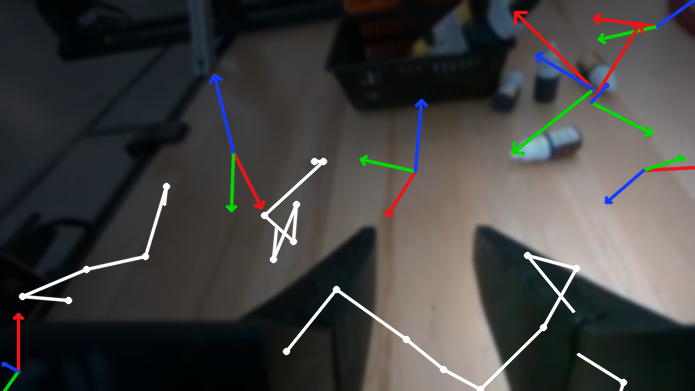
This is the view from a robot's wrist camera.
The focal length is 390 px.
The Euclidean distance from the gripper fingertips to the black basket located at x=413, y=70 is 244 millimeters.
